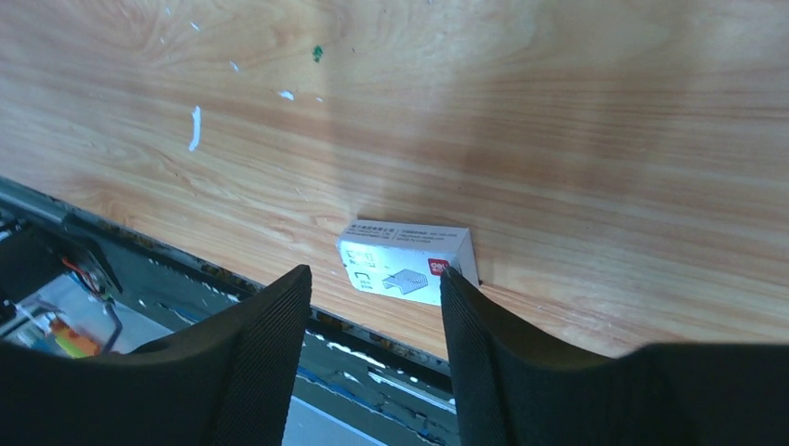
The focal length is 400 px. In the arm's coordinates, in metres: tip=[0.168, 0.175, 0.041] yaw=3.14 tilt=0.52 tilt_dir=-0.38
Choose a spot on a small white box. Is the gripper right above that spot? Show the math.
Small white box: at (395, 255)
Spot straight below the gripper: (391, 252)
Gap right in the image ≈ 0.003 m
Gap up in the image ≈ 0.000 m
Image right, in the arm's axes = (cos(yaw), sin(yaw)) = (cos(3.14), sin(3.14)) = (-1.000, 0.002)
Image up, in the arm's axes = (-sin(yaw), cos(yaw)) = (-0.002, -1.000)
Move = gap right * image right + gap up * image up = 0.003 * (-1.000, 0.002) + 0.000 * (-0.002, -1.000) = (-0.003, 0.000) m
Goal = tip + move = (0.168, 0.175) + (-0.003, 0.000) = (0.165, 0.175) m
Length of the move = sqrt((-0.003)^2 + 0.000^2) = 0.003 m
Lined up (within 0.02 m)? 0.003 < 0.02, so yes
